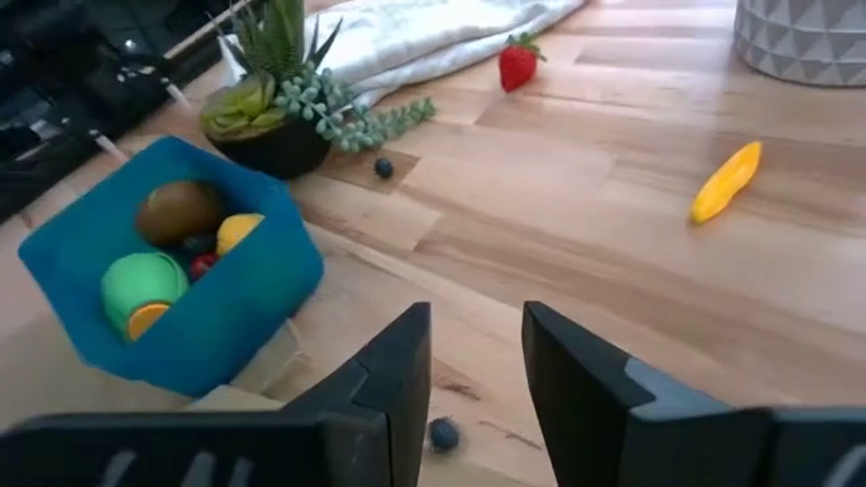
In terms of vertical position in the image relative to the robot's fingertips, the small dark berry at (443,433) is further down.
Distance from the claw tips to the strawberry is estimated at 29.9 centimeters.
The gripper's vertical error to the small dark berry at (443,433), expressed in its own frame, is 9.1 centimeters down.
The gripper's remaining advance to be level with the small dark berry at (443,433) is 5.6 centimeters.
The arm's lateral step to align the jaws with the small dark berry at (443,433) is 1.0 centimeters left.
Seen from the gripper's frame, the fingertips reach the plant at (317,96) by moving 10.9 centimeters left, 4.4 centimeters up and 26.4 centimeters forward.
